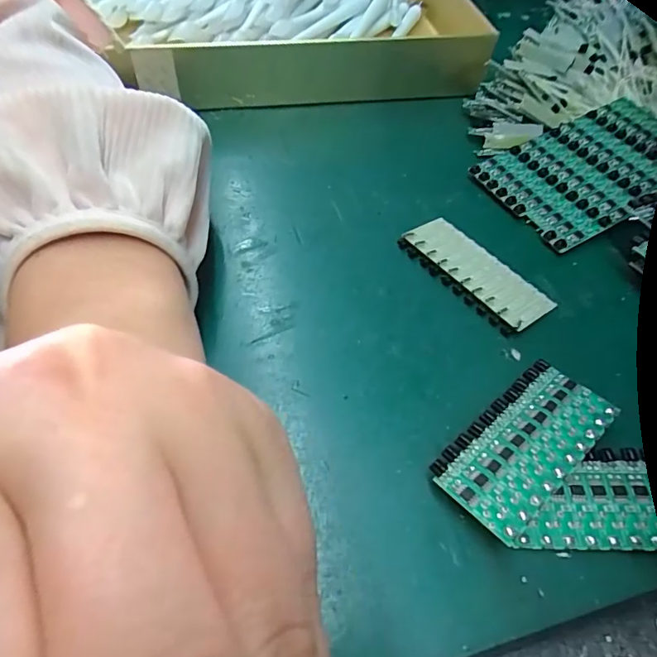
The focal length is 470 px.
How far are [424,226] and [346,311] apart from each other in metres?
0.075

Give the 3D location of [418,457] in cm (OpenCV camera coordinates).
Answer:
(3.6, 5.1, 18.6)

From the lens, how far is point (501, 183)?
285 mm

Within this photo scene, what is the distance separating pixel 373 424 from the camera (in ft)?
0.636

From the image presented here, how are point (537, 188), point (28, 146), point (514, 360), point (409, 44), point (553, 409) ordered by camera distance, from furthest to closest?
point (409, 44)
point (537, 188)
point (514, 360)
point (553, 409)
point (28, 146)

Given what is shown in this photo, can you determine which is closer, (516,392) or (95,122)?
(95,122)

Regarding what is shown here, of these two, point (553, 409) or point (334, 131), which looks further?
point (334, 131)

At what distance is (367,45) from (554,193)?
0.527 ft

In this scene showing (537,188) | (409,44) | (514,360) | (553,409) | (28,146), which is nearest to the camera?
(28,146)

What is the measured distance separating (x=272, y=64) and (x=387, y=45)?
3.16 inches

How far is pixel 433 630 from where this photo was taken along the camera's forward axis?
6.04 inches

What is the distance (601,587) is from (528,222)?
0.189 metres

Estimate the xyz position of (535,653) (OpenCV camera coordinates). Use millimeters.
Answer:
(62, 97, 140)

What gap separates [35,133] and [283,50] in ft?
0.659

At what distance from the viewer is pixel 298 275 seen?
0.244 metres

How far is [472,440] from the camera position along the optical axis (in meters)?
0.183

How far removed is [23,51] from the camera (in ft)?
0.636

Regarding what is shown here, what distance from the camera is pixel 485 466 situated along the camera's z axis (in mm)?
175

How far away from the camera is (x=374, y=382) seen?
0.676 ft

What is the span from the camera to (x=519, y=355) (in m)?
0.218

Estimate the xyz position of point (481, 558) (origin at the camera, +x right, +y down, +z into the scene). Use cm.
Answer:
(5.4, 8.1, 16.6)

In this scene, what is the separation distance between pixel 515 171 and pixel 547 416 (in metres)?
0.167

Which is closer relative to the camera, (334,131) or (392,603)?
(392,603)
